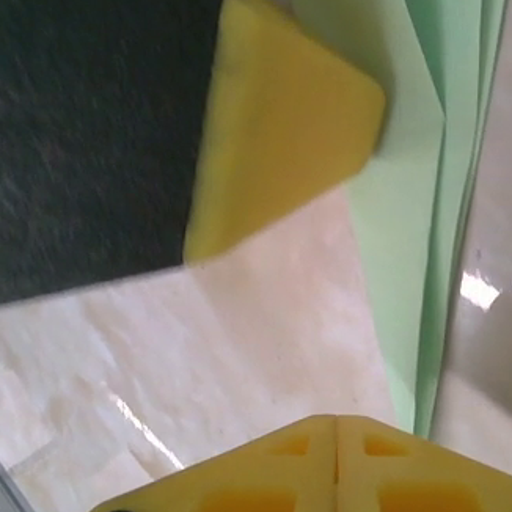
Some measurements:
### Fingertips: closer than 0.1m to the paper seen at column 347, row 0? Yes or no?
Yes.

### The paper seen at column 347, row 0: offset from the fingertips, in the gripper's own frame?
Right 0.002m / up 0.059m / forward 0.046m.

